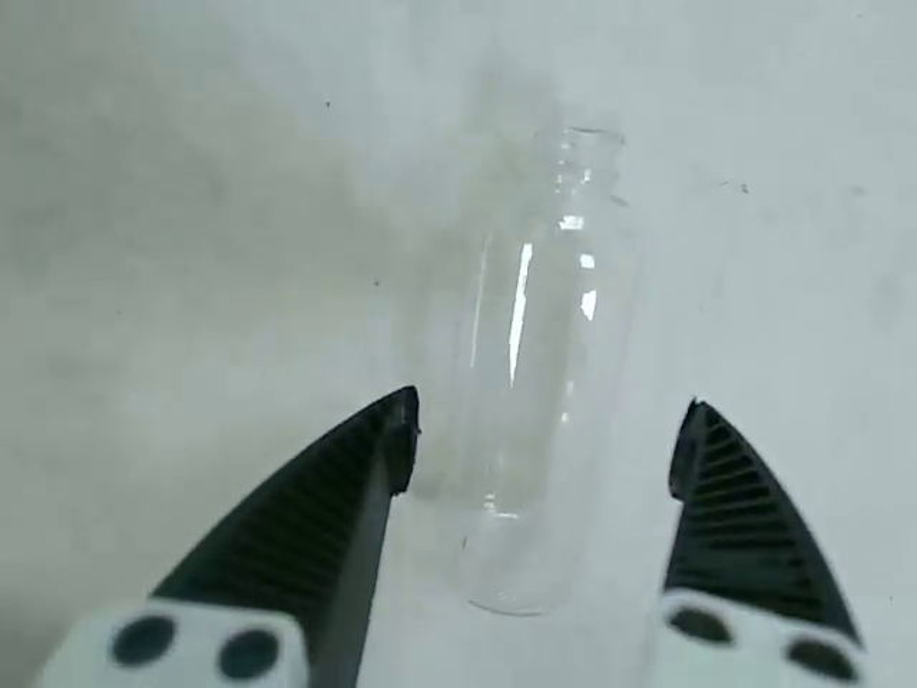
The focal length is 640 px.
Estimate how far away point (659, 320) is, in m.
0.173
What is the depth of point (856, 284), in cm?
17.3
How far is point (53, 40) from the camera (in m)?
0.147
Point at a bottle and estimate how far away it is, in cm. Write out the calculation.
Location: (546, 321)
Edge pixels: (502, 613), (571, 129)
Size in pixels = √((571 − 502)² + (613 − 129)²) = 489 px
Actual size ≈ 14.1 cm
Distance = focal length × actual size ÷ size in pixels = 640 × 14.1 ÷ 489 = 18.5 cm
